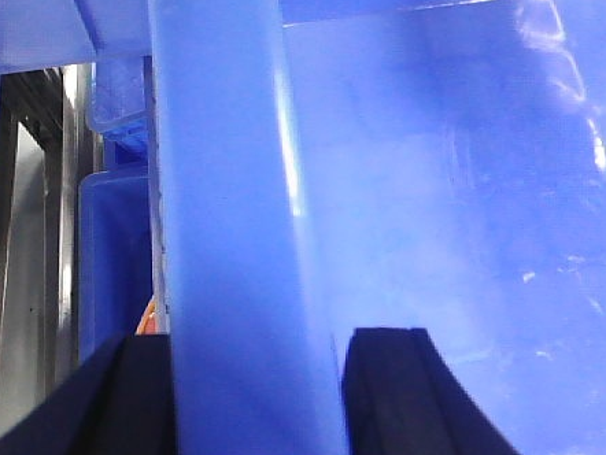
How far away from the viewer does the point at (187,232) sit? [cm]
Around 9.2cm.
How far away from the viewer does the blue bin located at (490,222) sit? [cm]
Around 28.4cm.
How far away from the viewer does the point at (377,284) sit? [cm]
Around 27.5cm.
How far away from the viewer does the point at (450,418) sit? [cm]
Around 8.8cm.
How far away from the viewer does the point at (335,14) sit? [cm]
Around 30.8cm.
